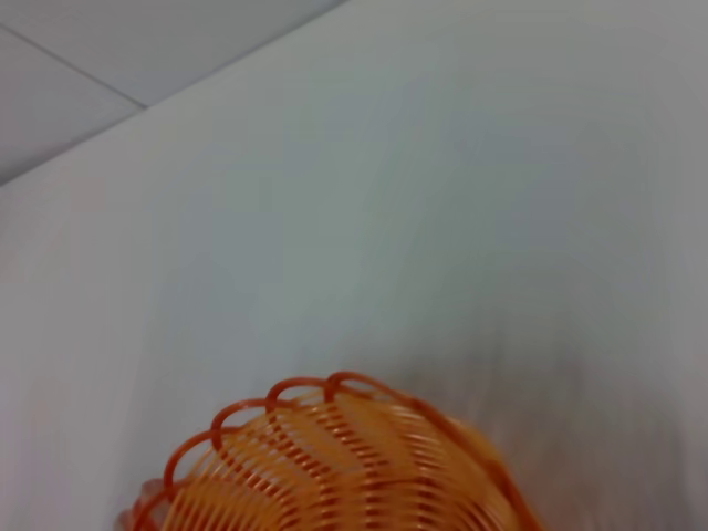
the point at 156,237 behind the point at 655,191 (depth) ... 217 millimetres
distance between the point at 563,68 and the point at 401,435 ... 160 millimetres
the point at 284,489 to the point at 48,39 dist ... 351 millimetres
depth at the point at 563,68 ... 273 millimetres
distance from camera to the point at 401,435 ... 239 millimetres
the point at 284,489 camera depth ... 268 millimetres
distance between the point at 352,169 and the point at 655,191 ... 153 millimetres
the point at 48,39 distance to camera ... 451 millimetres
